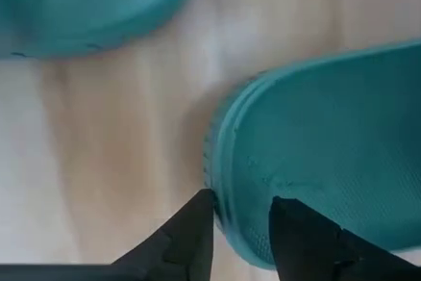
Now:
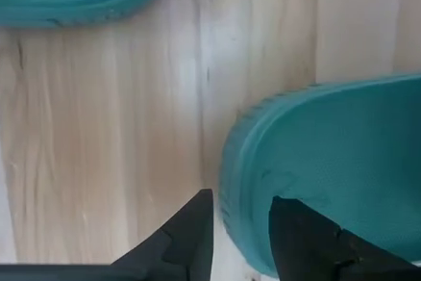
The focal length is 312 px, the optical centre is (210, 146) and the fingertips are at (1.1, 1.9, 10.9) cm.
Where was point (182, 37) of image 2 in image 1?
[207, 40]
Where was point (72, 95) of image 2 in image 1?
[112, 108]
